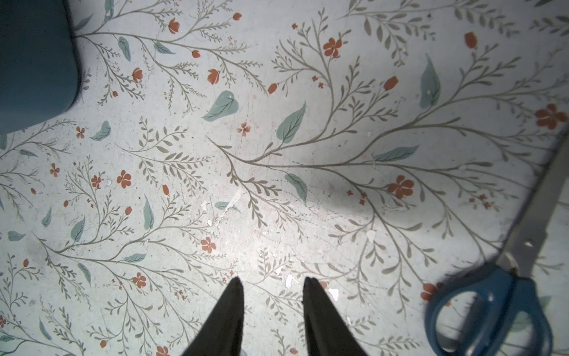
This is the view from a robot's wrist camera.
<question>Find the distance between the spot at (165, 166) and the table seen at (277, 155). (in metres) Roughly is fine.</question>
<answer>0.11 metres</answer>
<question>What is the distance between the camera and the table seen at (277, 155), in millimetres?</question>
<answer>162 millimetres</answer>
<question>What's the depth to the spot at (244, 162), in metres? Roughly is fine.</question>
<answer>0.17 metres</answer>
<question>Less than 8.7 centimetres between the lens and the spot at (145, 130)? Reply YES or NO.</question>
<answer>NO</answer>
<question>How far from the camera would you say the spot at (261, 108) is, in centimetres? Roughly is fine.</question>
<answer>16 centimetres</answer>
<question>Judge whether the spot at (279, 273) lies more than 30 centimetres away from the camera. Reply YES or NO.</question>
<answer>NO</answer>
